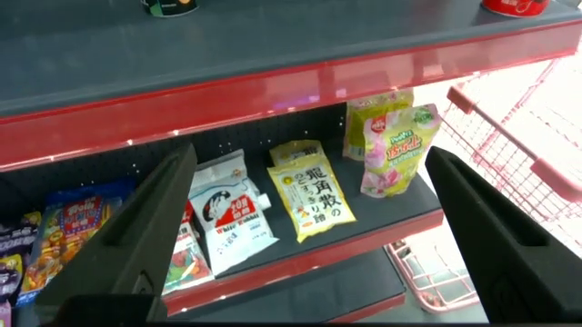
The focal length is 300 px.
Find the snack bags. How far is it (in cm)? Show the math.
Position in the image: (314, 200)
Opposite edges: (284, 206), (337, 183)
Size in the image = √((337 − 284)² + (206 − 183)²) = 58 px
True size ≈ 12.6 cm
Depth = focal length × true size ÷ size in the image = 300 × 12.6 ÷ 58 = 65.2 cm
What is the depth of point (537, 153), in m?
0.48
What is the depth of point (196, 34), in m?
0.29
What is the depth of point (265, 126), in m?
0.69
